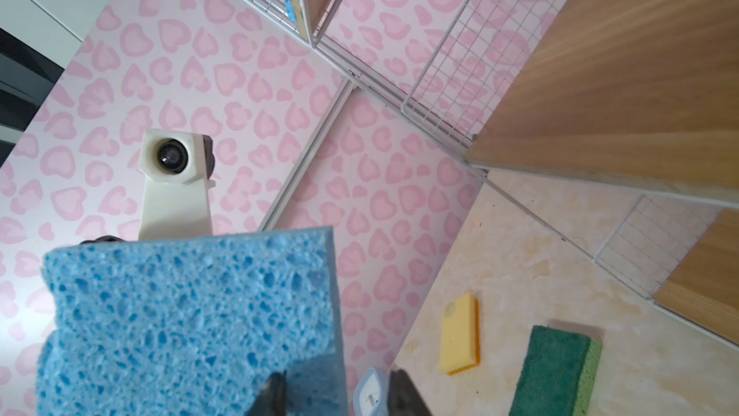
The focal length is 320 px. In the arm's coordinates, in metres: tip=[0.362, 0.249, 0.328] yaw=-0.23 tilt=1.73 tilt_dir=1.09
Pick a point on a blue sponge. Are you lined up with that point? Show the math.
Blue sponge: at (181, 319)
Where the gripper would land if it went straight down: (331, 389)
Error right in the picture ≈ -0.011 m
Error up in the picture ≈ 0.009 m
Picture right, in the arm's axes = (cos(yaw), sin(yaw)) = (cos(-0.23), sin(-0.23)) = (0.974, -0.228)
Picture up, in the arm's axes = (-sin(yaw), cos(yaw)) = (0.228, 0.974)
Move = error right × picture right + error up × picture up = -0.011 × (0.974, -0.228) + 0.009 × (0.228, 0.974) = (-0.009, 0.011) m
Goal = tip + move = (0.362, 0.249) + (-0.009, 0.011) = (0.353, 0.260) m
Length of the move = √((-0.009)² + 0.011²) = 0.014 m
Lined up (within 0.02 m)? 0.014 < 0.02, so yes
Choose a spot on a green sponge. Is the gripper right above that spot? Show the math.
Green sponge: at (547, 413)
Where the gripper would land if it went straight down: (331, 389)
Error right in the picture ≈ -0.041 m, after correcting for the viewing angle (in raw pixels, the point is right of the landing spot)
Error up in the picture ≈ 0.212 m, after correcting for the viewing angle (in raw pixels, the point is below the landing spot)
Picture right, in the arm's axes = (cos(yaw), sin(yaw)) = (cos(-0.23), sin(-0.23)) = (0.974, -0.228)
Picture up, in the arm's axes = (-sin(yaw), cos(yaw)) = (0.228, 0.974)
Move = error right × picture right + error up × picture up = -0.041 × (0.974, -0.228) + 0.212 × (0.228, 0.974) = (0.008, 0.216) m
Goal = tip + move = (0.362, 0.249) + (0.008, 0.216) = (0.370, 0.465) m
Length of the move = √(0.008² + 0.216²) = 0.216 m
Lined up (within 0.02 m)? 0.216 ≥ 0.02, so no
